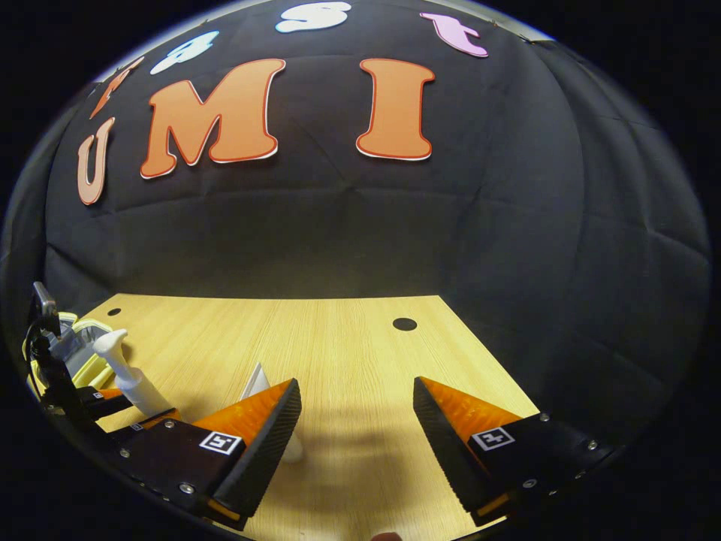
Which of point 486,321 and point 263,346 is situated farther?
point 486,321

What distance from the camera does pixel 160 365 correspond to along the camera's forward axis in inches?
11.48

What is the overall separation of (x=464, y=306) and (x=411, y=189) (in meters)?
0.38

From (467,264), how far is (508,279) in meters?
0.12

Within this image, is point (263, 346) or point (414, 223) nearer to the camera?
point (263, 346)

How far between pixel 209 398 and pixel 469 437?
0.35m

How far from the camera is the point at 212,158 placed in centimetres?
38.4

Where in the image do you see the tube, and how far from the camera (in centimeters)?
(258, 383), 16.1 centimeters

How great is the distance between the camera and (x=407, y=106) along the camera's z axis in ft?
1.30

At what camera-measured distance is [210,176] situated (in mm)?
405

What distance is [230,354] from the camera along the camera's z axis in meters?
0.36

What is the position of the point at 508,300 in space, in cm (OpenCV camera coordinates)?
(38.6, 8.4, 54.2)

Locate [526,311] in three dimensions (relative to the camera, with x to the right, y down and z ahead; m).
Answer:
(0.434, 0.116, 0.511)

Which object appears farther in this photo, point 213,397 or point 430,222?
point 430,222

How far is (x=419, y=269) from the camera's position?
23.53 inches

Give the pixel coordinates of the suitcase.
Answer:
(85, 353)

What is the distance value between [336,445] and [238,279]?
478mm

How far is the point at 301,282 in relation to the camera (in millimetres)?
572

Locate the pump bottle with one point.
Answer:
(127, 372)

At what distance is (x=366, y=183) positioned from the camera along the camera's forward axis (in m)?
0.47
